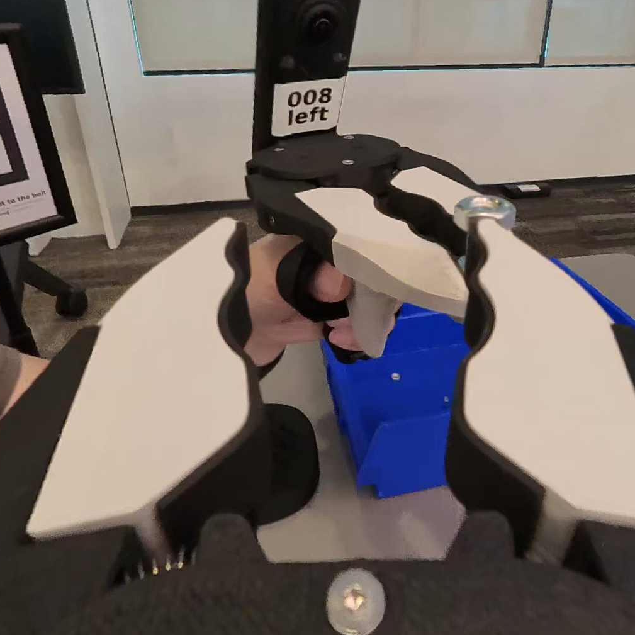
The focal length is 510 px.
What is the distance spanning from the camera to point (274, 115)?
0.24 metres

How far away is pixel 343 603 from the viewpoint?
0.186 ft

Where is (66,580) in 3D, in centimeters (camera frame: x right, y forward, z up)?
(-2.7, 6.3, -2.8)

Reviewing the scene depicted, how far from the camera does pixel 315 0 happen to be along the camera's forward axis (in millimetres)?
202

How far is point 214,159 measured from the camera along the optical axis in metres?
2.81

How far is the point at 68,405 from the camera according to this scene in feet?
0.27

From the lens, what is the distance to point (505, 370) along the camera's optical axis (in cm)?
8.1

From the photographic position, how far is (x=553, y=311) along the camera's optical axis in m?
0.09

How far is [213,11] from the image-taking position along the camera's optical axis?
2.46 metres

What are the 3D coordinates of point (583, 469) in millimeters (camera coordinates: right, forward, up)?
(35, 67, -19)

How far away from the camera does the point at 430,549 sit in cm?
42.3
